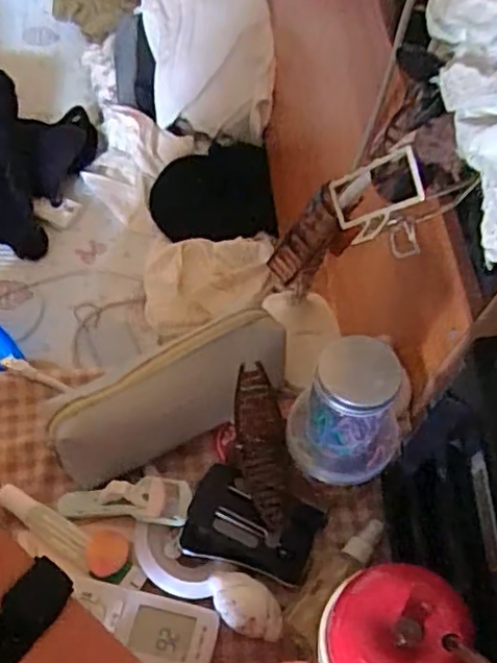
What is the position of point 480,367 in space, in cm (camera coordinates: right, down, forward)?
(13.0, 2.3, 36.1)

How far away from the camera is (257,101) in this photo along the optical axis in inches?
46.06

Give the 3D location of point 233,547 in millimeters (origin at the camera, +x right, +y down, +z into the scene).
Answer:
(-11, 160, 447)

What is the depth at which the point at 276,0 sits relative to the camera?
1.320m

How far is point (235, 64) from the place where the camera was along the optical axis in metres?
1.174

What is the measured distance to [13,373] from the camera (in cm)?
55.7

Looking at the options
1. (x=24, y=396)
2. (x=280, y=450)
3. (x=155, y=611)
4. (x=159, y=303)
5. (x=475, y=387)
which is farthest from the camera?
(x=159, y=303)

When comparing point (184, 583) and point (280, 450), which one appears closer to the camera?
point (184, 583)

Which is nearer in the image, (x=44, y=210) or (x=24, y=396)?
(x=24, y=396)

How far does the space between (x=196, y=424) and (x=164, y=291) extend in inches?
19.05

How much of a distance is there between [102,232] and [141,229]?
63mm

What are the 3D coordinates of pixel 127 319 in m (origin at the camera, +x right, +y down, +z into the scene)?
(-0.182, -0.007, 0.998)

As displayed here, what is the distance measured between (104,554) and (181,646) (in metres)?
0.091

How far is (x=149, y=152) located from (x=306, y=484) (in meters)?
0.837

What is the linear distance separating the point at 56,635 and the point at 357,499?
27.0 cm

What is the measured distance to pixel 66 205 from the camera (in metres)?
1.138

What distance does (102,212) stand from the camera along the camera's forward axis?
3.750 feet

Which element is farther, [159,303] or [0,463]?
[159,303]

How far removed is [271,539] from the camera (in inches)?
17.54

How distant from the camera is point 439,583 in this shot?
308mm

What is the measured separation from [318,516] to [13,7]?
53.12 inches

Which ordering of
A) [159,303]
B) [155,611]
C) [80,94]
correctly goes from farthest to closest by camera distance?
[80,94]
[159,303]
[155,611]

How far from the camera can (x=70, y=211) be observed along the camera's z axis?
113.9 cm
